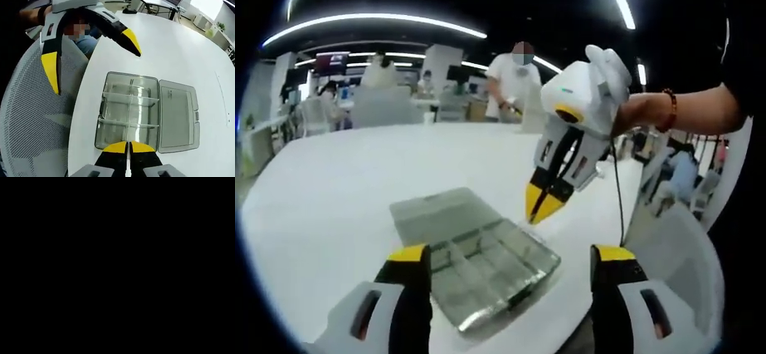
The distance between the camera and the spot at pixel (176, 104) comes out to 19.6 centimeters.
A string stretched from the spot at pixel (176, 104) to the hinged lid located at (177, 115) would measure 2.7 centimeters.
The hinged lid located at (177, 115) is at a depth of 18.3 centimeters.
Between the spot at pixel (125, 76) and the spot at pixel (109, 152), the more distant from the lens is the spot at pixel (125, 76).
